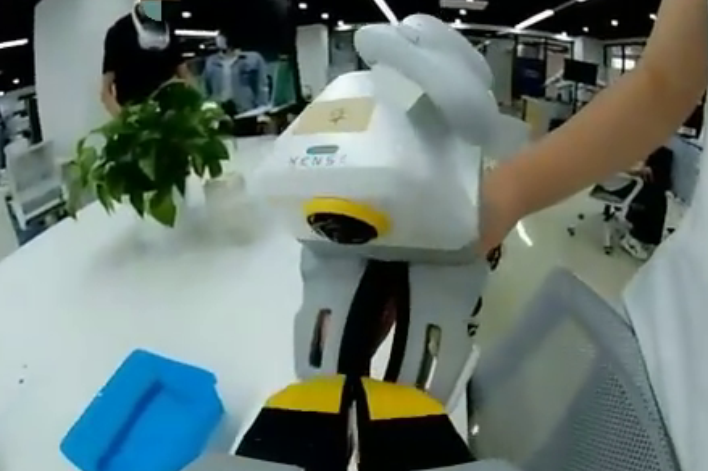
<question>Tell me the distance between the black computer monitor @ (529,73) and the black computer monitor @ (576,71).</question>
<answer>About 1.134 m</answer>
